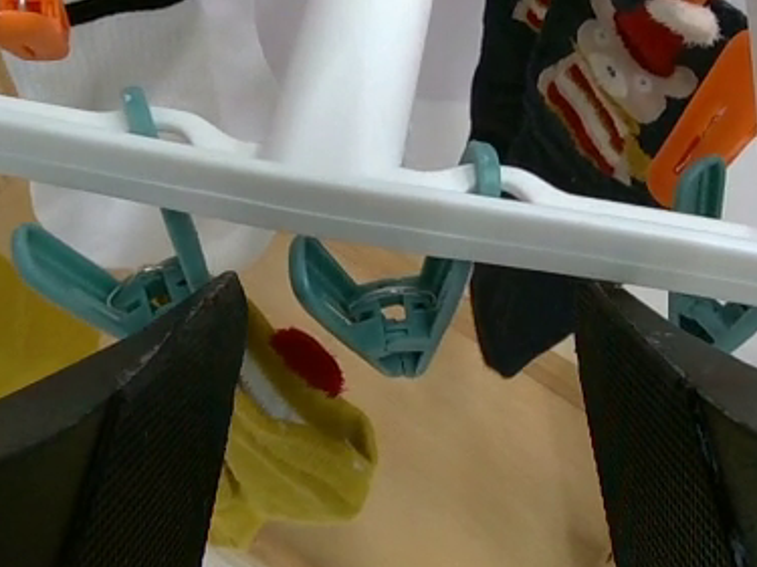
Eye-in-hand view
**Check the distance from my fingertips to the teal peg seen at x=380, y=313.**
around 14 millimeters

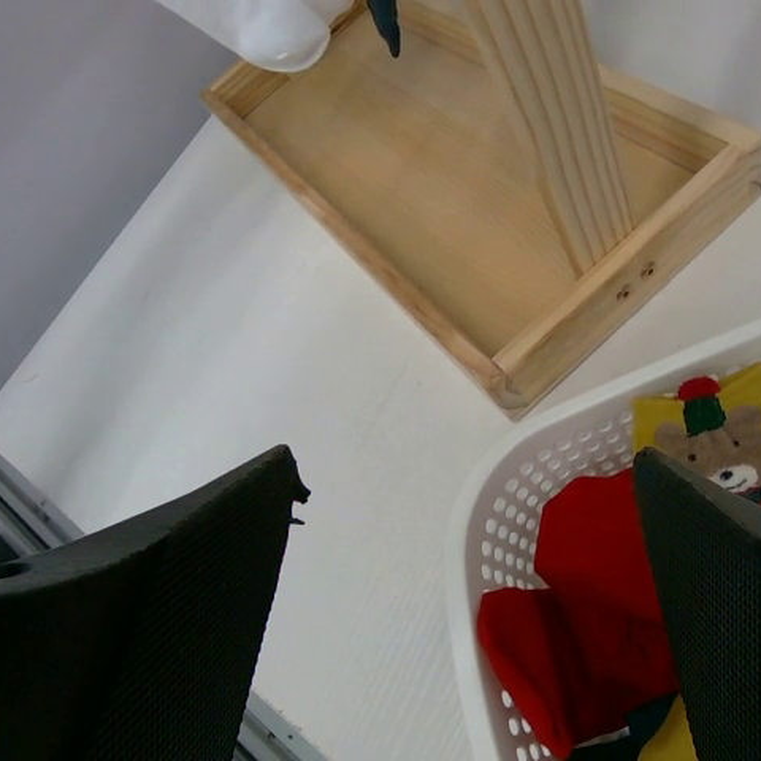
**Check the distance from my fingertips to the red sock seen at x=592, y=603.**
around 193 millimeters

